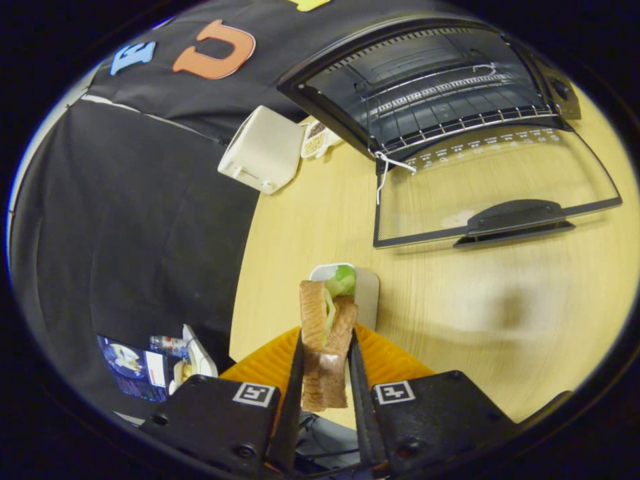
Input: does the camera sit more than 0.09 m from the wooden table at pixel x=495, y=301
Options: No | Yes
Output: Yes
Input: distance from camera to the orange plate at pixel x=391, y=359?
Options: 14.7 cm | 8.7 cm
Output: 8.7 cm
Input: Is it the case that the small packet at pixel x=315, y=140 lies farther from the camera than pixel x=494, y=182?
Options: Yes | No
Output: Yes
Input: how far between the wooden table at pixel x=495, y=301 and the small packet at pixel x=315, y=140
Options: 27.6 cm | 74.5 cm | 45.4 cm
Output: 45.4 cm
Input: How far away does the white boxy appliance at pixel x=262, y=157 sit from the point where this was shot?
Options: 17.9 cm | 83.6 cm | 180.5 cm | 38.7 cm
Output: 38.7 cm
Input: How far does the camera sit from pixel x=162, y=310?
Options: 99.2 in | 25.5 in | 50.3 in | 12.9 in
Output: 25.5 in
